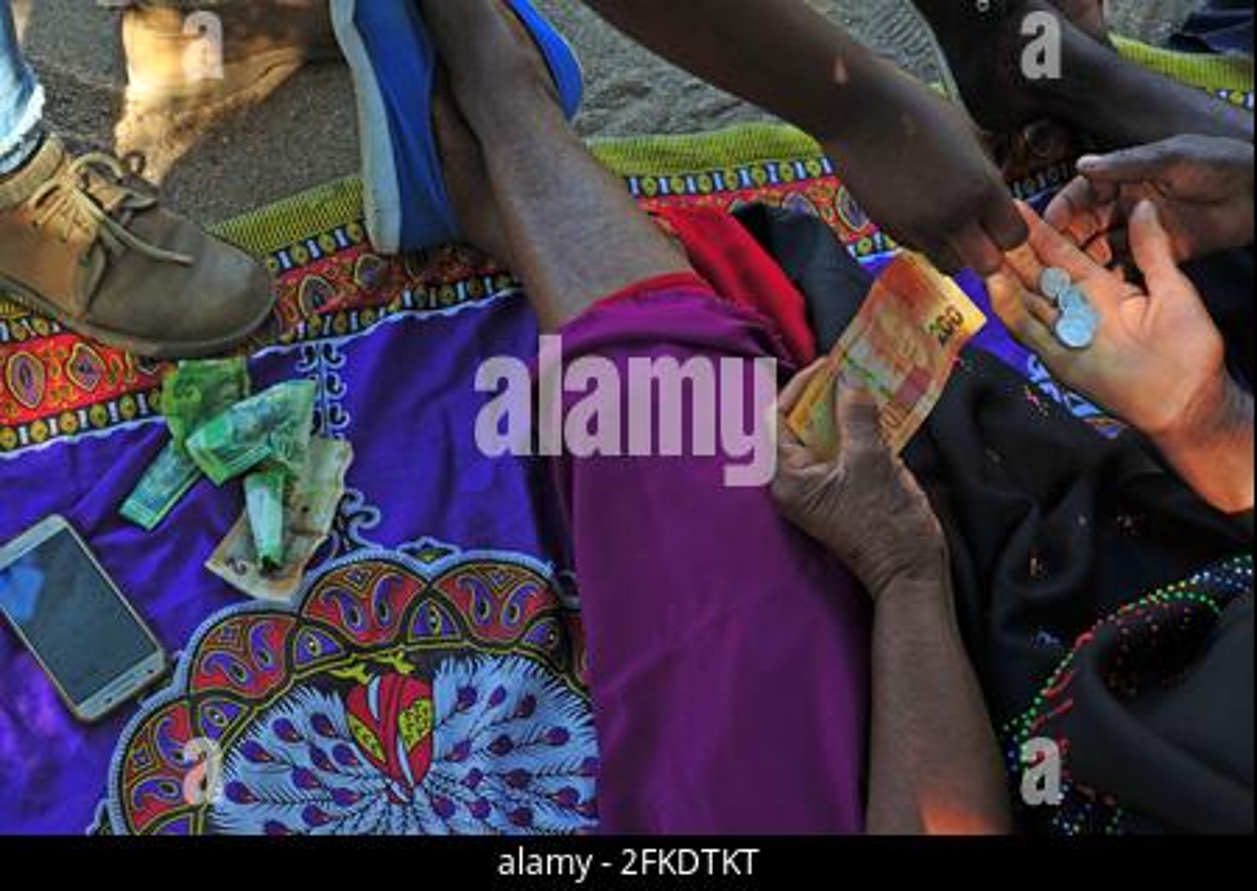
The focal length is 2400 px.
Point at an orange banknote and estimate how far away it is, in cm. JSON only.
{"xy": [895, 356], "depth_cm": 132.1}
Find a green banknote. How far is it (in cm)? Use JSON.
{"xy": [182, 420], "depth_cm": 149.2}
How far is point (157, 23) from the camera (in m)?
1.679
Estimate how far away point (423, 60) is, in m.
1.518
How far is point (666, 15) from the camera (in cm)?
135.6
